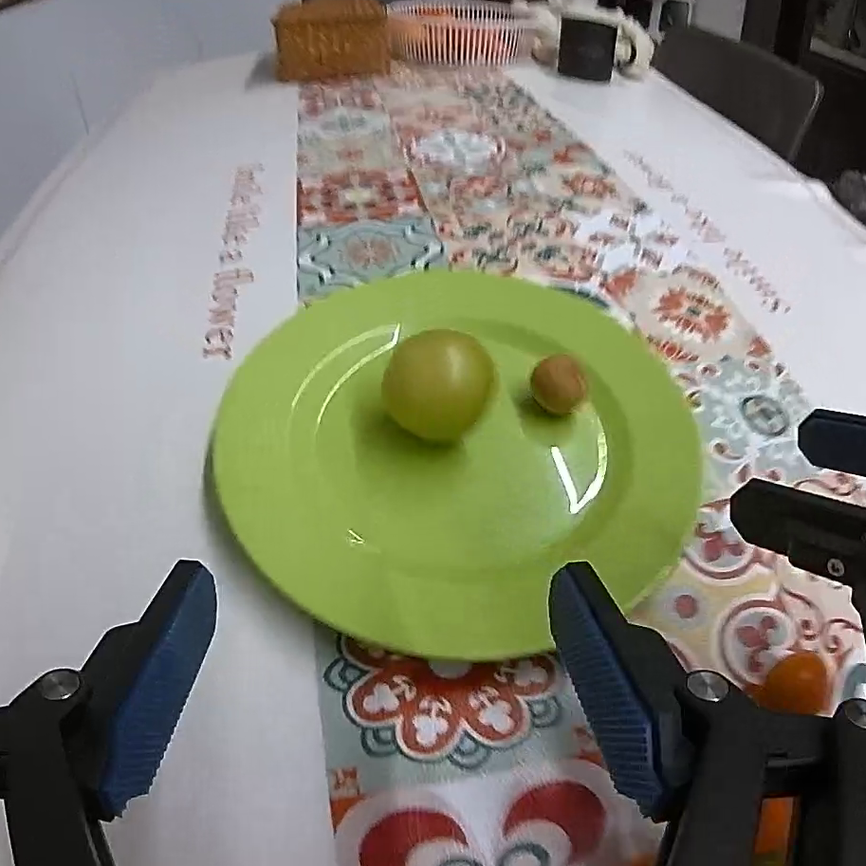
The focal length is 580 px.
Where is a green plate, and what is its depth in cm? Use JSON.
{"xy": [390, 535], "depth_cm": 23.0}
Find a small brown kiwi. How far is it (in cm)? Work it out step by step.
Location: (558, 383)
Opposite edges: (558, 354), (558, 416)
Size in the image = 416 − 354 = 62 px
Actual size ≈ 2.9 cm
Distance = focal length × actual size / size in the image = 580 × 2.9 / 62 = 27.1 cm
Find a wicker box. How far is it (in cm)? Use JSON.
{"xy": [333, 37], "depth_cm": 66.3}
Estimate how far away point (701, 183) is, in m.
0.47
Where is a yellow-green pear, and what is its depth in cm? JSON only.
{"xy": [437, 383], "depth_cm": 22.9}
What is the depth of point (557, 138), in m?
0.53
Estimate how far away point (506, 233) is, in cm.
39.6
